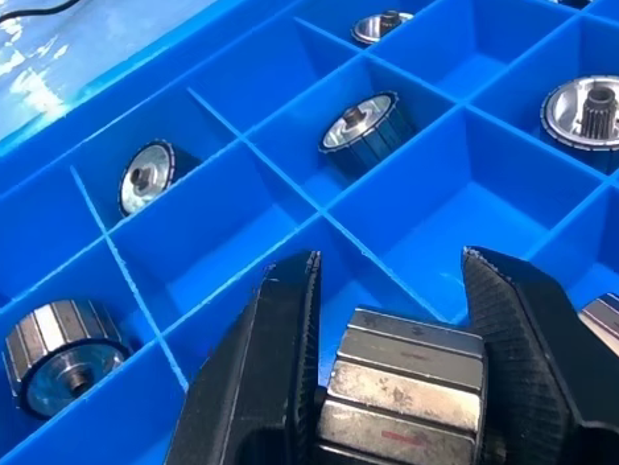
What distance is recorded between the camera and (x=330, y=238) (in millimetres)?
155

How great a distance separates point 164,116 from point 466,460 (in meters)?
0.174

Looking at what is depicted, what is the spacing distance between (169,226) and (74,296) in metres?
0.037

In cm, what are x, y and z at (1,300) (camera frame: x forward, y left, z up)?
(19.9, 11.4, -2.5)

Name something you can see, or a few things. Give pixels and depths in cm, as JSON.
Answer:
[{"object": "roller", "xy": [403, 410], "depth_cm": 7.3}]

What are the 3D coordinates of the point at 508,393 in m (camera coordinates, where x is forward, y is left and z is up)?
(0.075, -0.029, -0.023)

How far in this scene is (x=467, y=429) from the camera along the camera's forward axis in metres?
0.071

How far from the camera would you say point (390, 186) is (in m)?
0.161

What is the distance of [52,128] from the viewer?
187 mm

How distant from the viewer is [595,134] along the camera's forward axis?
0.505 ft

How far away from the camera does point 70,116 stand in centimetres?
18.9

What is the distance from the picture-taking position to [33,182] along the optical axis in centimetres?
19.1

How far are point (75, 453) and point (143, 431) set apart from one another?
0.018m

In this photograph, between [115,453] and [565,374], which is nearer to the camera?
[565,374]

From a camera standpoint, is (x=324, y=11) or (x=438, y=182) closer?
(x=438, y=182)

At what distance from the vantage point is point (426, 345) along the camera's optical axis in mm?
82

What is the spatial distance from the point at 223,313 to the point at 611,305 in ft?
0.319

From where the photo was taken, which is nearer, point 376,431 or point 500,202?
point 376,431
